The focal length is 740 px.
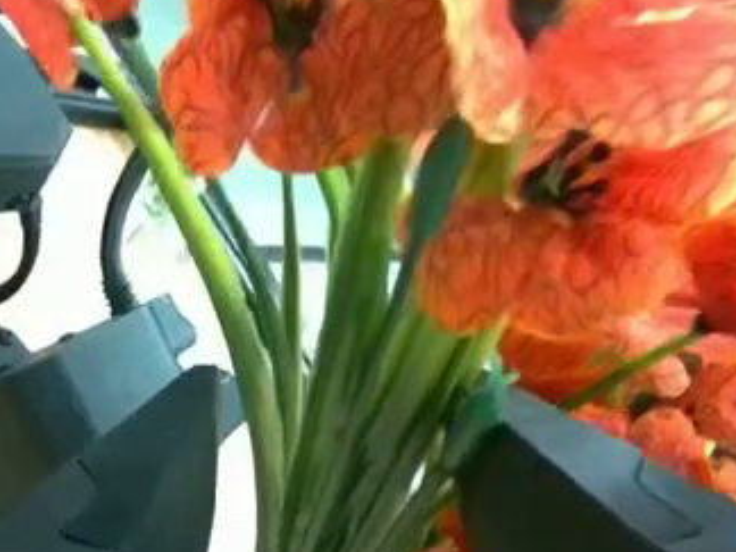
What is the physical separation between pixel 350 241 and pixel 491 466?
1.25 inches

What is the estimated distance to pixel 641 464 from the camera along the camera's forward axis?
7.7cm

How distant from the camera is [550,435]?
0.083 meters

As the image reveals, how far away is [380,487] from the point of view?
98mm

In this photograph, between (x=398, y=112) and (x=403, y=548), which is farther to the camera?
(x=403, y=548)

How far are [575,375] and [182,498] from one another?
5.5cm

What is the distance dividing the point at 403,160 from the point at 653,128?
0.026 meters

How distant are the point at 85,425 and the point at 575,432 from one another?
0.364 feet

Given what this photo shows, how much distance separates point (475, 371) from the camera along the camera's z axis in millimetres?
95

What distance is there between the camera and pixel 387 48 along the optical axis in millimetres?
77

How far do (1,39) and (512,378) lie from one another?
0.146 metres

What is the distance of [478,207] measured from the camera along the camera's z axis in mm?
82

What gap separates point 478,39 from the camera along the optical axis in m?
0.071

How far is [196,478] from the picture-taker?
0.084 m

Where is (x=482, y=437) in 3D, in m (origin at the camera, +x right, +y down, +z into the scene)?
(0.014, 0.020, 0.092)

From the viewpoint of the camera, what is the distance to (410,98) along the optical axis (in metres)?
0.078

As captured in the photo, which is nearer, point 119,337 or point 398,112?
point 398,112

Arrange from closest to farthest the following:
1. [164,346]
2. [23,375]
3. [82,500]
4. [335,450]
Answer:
[82,500] → [335,450] → [23,375] → [164,346]

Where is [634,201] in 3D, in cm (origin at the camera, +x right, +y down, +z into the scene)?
(2.7, -0.8, 8.0)

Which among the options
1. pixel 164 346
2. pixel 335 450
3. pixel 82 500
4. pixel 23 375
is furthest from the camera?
pixel 164 346

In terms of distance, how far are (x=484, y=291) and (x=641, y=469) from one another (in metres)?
0.023

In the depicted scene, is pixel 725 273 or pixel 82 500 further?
pixel 725 273

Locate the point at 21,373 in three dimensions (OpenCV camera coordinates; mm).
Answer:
(-75, 21, 152)
